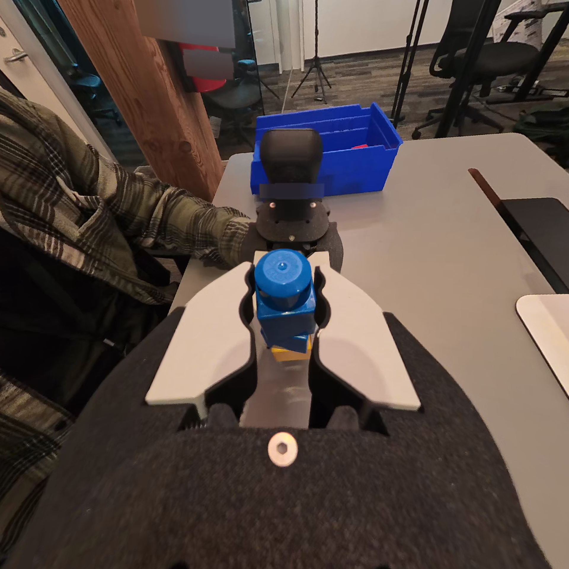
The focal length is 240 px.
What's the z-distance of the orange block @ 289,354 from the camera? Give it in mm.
182 millimetres
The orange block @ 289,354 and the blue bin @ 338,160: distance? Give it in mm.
410 millimetres
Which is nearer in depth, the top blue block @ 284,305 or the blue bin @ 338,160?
The top blue block
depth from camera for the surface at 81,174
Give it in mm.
324 millimetres
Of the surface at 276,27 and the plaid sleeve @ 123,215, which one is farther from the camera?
The surface at 276,27
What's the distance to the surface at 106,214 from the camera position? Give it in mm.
334 millimetres
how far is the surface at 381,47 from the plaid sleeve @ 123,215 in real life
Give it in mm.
5256 millimetres
